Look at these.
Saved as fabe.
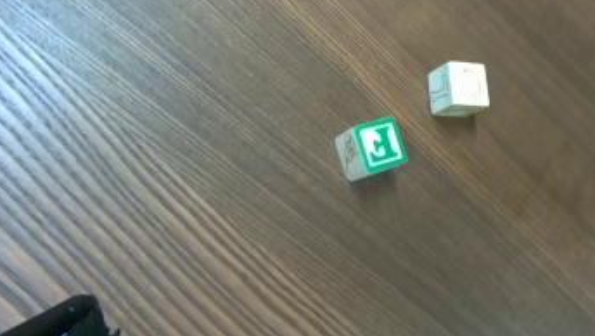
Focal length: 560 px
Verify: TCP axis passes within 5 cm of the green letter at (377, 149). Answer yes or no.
No.
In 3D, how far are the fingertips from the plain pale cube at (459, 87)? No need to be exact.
29 cm.
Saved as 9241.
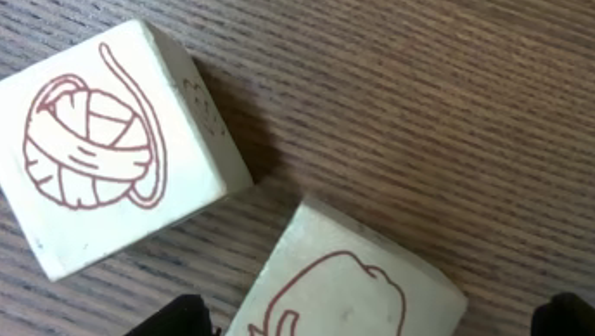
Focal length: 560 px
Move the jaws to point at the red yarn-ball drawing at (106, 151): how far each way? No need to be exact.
Left 4 cm; up 3 cm.
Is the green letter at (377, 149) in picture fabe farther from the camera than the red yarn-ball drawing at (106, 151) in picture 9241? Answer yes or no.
Yes.
